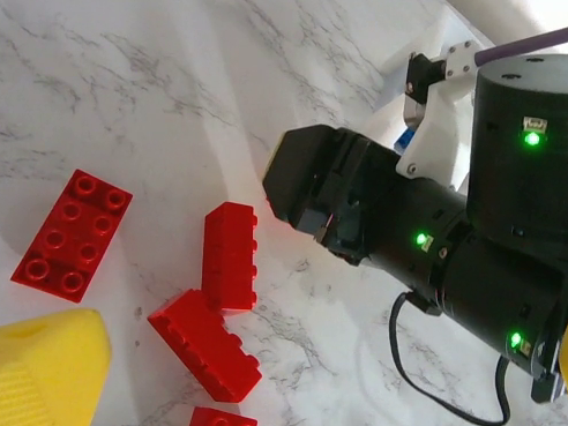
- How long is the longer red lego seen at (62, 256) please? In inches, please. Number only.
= 2.4
